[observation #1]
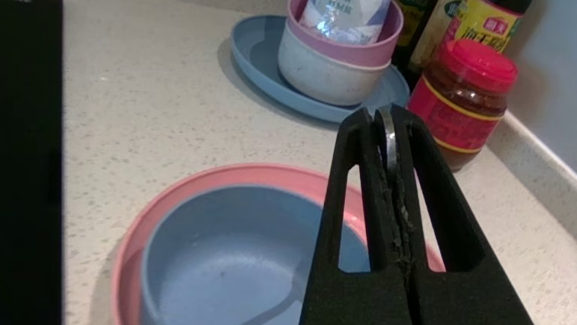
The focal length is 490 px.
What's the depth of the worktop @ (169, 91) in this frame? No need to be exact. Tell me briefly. Estimated at 45 cm.
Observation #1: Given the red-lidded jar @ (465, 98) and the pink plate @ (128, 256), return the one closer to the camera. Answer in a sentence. It looks like the pink plate is nearer.
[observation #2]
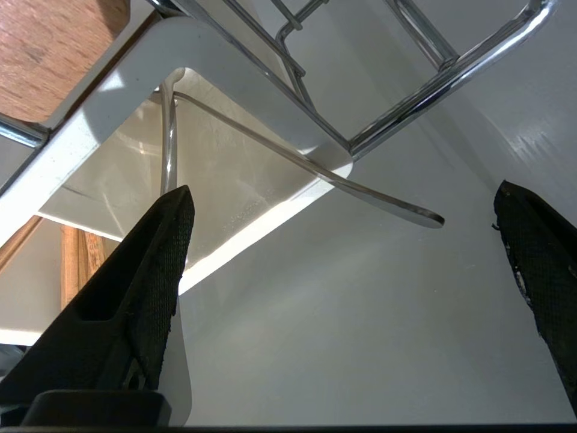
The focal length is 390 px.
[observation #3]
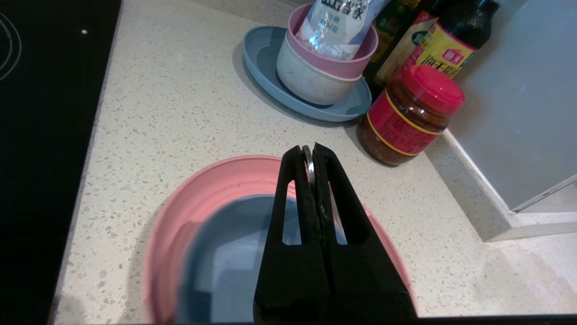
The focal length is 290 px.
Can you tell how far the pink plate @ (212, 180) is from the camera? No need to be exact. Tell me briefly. Roughly 23 cm from the viewpoint.
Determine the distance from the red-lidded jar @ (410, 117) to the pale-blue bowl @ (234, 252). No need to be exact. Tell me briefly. About 24 cm, straight-line.
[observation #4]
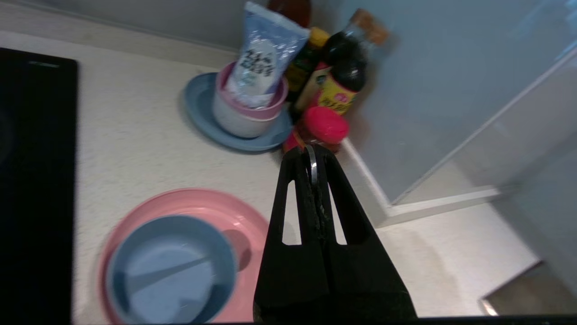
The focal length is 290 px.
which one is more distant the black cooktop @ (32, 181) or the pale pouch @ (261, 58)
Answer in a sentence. The pale pouch lies farther out.
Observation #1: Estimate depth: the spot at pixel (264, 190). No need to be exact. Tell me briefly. Looks like 29 cm.
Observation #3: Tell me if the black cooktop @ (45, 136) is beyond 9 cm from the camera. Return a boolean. True
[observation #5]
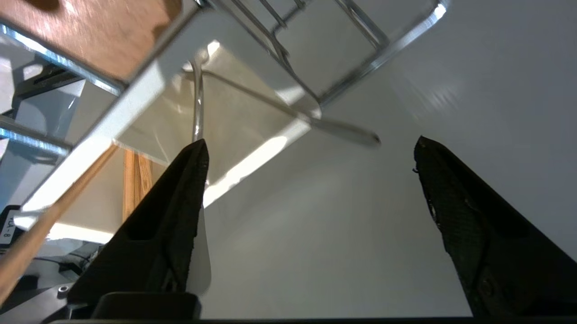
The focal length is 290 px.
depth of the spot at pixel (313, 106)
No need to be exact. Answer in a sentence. The depth is 15 cm.
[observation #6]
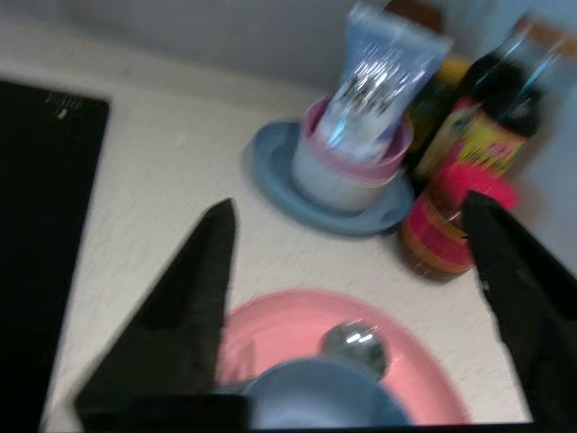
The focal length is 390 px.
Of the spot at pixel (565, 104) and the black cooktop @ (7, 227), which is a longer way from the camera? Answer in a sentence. The spot at pixel (565, 104) is further away.
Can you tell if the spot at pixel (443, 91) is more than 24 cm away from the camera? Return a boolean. True
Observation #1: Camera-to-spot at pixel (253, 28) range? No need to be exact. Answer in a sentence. The depth is 56 cm.
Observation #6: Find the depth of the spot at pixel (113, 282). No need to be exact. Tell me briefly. Roughly 30 cm.
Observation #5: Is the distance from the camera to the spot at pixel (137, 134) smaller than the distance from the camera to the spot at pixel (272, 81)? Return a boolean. False
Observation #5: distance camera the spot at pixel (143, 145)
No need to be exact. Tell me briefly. Somewhere near 16 cm.
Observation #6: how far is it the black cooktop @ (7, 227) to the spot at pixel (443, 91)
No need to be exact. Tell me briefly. Somewhere around 51 cm.
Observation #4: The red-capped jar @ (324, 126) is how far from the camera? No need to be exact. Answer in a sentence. I'd say 46 cm.
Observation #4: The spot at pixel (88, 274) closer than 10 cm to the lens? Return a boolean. False
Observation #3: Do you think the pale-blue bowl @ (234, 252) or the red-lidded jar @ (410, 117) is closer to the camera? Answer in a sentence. The pale-blue bowl is in front.
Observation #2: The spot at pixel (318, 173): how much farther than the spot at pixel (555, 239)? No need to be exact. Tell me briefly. 5 cm.
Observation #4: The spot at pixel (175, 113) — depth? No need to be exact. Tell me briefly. 50 cm from the camera.
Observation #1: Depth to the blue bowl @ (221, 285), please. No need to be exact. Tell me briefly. Somewhere near 29 cm.
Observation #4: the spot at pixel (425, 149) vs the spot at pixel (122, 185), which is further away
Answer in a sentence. The spot at pixel (425, 149) is deeper.
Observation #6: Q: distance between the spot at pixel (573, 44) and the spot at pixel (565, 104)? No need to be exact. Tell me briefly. Approximately 7 cm.
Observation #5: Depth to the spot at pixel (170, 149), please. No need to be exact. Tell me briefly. About 18 cm from the camera.
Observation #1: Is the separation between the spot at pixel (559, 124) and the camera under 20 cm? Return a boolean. False
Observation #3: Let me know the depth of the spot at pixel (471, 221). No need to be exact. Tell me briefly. Close to 39 cm.
